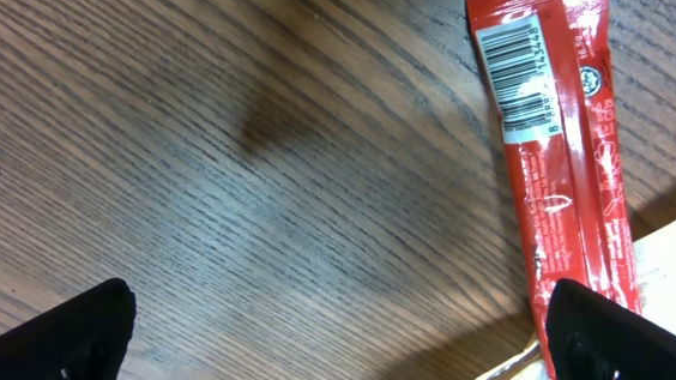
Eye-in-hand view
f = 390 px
**What's the distance from the claw tips to the white barcode near [513, 48]? Use centimetres. Leave out the unit.**
8.2

**Find the left/right offset of the red stick packet near [539, 16] relative to the tips of the gripper. Use centimetres.**
5.4 right

**In the wrist camera image, does the gripper need to move up or down to point straight at the red stick packet near [539, 16]?**
up

**Please estimate how far the red stick packet near [539, 16] lies ahead of the gripper tips along its pointing axis. Use centimetres. Leave out the unit.**
3.7

